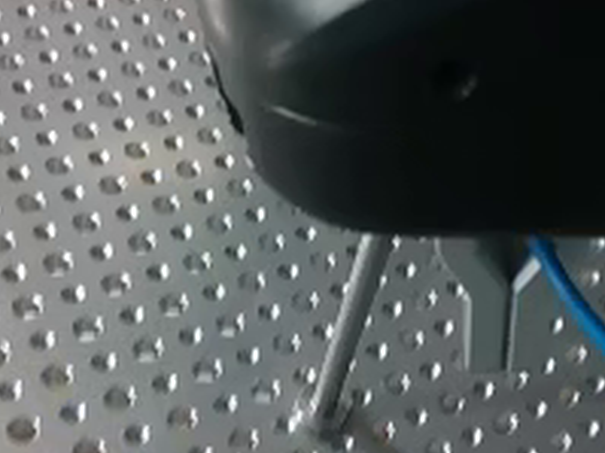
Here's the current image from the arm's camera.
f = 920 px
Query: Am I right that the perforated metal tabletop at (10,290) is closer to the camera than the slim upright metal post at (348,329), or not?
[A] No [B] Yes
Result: [A] No
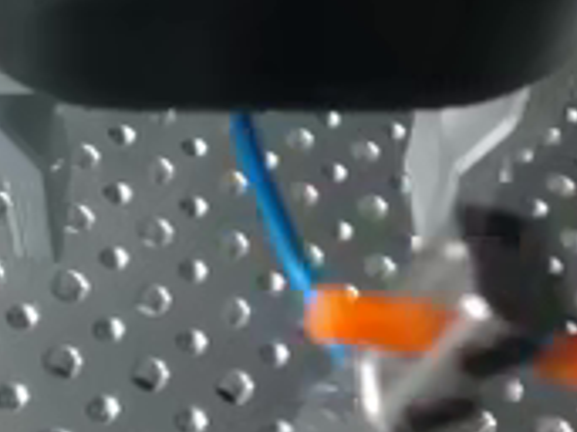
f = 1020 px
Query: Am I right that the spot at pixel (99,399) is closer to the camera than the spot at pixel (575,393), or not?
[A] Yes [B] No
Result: [A] Yes
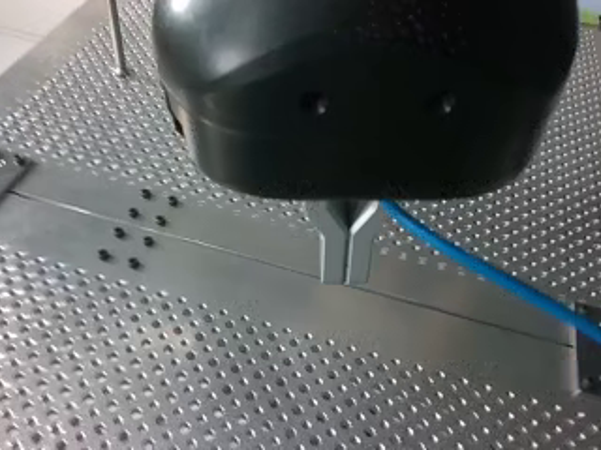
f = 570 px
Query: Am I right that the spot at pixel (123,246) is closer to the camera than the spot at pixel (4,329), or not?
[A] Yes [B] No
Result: [B] No
